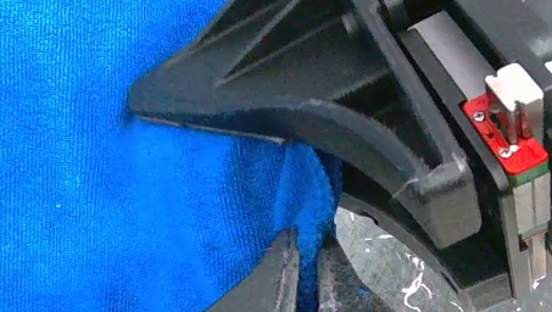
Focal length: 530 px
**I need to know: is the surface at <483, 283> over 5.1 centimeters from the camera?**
yes

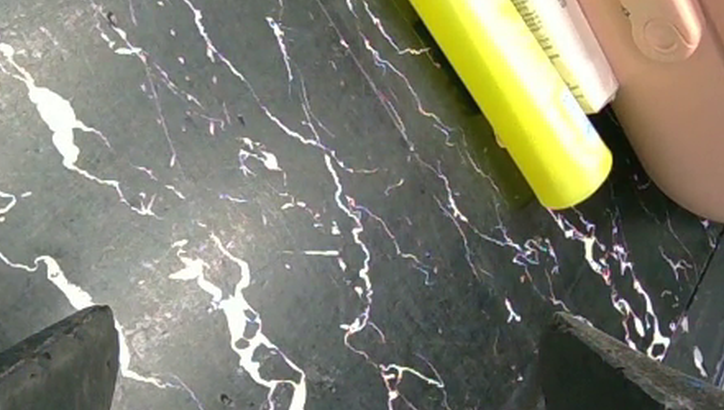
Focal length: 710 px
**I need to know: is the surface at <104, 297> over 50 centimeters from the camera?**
no

